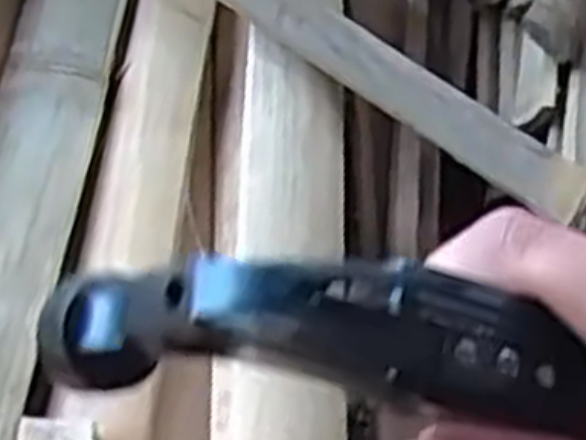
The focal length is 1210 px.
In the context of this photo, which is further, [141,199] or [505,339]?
[141,199]

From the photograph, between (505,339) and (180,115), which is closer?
(505,339)

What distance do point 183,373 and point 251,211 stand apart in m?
0.05

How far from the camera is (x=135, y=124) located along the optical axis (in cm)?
37.3

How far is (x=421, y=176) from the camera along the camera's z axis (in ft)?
1.40

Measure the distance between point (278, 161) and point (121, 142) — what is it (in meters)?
0.05

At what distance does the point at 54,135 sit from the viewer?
0.36 m

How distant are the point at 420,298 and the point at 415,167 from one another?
0.720 ft

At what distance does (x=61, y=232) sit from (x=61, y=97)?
1.83 inches

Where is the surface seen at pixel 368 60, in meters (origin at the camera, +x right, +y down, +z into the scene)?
(0.024, -0.052, 0.388)

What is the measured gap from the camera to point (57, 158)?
35.4cm

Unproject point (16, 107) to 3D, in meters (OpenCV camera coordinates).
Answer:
(-0.082, -0.033, 0.360)

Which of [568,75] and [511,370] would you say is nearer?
[511,370]

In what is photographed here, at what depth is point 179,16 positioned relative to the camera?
40.1cm

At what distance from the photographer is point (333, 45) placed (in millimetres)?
387

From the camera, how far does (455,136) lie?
38.7 centimetres

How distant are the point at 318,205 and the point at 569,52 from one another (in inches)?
5.87

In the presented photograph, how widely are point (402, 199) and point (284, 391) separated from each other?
125 mm

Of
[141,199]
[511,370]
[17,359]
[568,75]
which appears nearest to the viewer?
[511,370]

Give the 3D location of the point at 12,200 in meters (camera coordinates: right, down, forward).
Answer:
(-0.078, -0.005, 0.341)

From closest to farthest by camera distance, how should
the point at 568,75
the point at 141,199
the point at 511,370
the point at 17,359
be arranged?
the point at 511,370 → the point at 17,359 → the point at 141,199 → the point at 568,75

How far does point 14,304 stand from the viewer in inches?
12.79

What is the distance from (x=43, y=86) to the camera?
367mm
